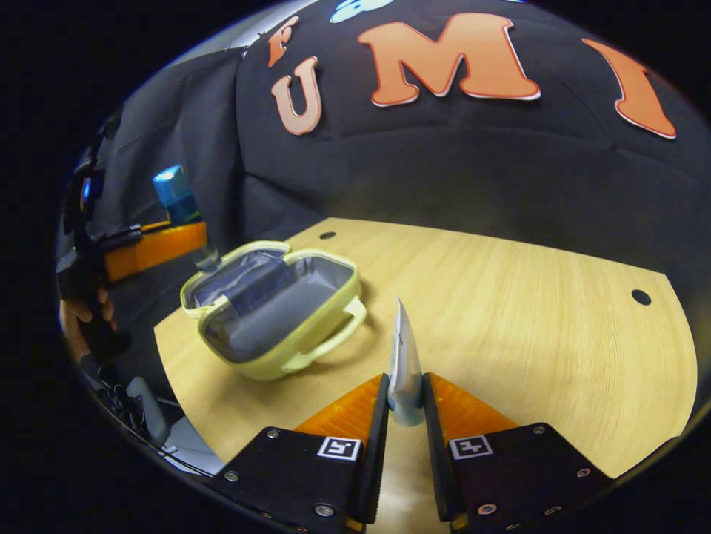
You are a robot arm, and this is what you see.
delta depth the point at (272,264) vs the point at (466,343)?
Roughly 213 millimetres
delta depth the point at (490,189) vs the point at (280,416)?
Roughly 159 millimetres
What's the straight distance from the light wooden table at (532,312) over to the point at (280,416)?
Roughly 435 millimetres
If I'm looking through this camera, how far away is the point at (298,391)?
Roughly 301 millimetres
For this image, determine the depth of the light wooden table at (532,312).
Roughly 298 millimetres
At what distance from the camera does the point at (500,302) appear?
Roughly 343 millimetres
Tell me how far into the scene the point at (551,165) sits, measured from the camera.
Roughly 293 millimetres
